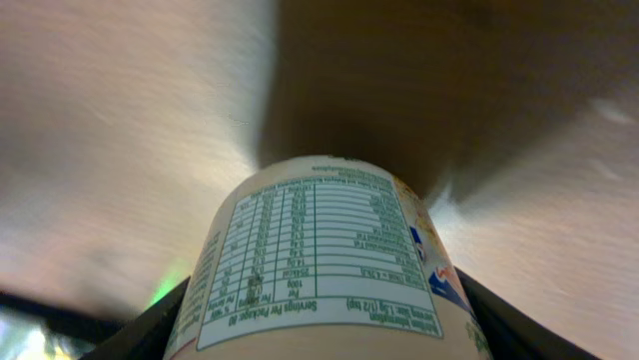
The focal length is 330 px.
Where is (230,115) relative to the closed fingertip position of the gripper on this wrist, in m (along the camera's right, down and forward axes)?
(-0.026, -0.054, 0.003)

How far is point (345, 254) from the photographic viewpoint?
0.210 feet

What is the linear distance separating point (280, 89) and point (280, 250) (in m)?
0.044

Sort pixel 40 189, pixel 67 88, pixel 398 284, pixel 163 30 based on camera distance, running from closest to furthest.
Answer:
pixel 398 284 → pixel 163 30 → pixel 67 88 → pixel 40 189

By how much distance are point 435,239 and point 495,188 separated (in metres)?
0.028

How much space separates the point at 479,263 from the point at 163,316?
10.6cm

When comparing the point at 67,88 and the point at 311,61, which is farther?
the point at 67,88

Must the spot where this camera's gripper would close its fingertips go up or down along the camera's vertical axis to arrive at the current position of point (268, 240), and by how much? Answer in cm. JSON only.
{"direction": "up", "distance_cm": 2.2}

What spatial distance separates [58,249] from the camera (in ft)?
0.747

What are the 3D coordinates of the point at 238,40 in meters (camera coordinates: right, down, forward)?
(-0.019, -0.034, 0.079)

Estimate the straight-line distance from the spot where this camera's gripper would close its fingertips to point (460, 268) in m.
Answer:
0.063

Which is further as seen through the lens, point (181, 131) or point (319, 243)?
point (181, 131)

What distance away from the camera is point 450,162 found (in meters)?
0.090

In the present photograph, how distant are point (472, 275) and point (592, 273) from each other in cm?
3.7

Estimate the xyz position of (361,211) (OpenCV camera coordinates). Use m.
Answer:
(0.010, 0.007, 0.074)

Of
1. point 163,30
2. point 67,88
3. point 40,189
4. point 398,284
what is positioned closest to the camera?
point 398,284

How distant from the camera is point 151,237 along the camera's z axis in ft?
0.572

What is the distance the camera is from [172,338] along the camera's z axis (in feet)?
0.205

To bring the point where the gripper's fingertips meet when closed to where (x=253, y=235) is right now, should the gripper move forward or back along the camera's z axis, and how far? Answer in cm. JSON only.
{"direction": "back", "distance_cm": 2.3}

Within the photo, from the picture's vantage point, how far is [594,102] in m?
0.069

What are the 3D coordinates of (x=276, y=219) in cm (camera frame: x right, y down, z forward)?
(-0.9, 0.9, 7.3)

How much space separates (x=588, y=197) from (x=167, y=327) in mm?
110

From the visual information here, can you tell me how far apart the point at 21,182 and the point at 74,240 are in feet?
0.185

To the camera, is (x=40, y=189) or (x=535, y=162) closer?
(x=535, y=162)

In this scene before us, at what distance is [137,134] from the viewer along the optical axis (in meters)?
0.115

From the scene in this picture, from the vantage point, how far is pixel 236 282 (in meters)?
0.064

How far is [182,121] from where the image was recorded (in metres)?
0.104
